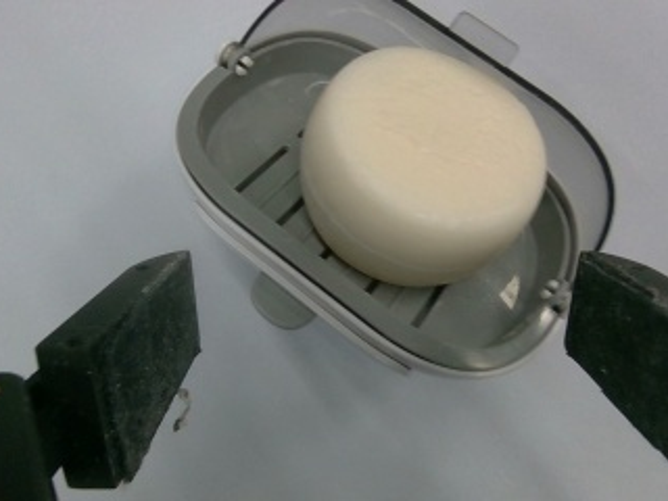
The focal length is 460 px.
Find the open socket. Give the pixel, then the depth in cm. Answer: not found
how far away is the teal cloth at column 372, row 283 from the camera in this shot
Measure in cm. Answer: teal cloth not visible
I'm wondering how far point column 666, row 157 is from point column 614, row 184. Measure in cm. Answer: roughly 2.3 cm
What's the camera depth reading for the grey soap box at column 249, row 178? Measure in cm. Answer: roughly 15.2 cm
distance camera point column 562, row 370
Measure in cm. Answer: roughly 16.7 cm
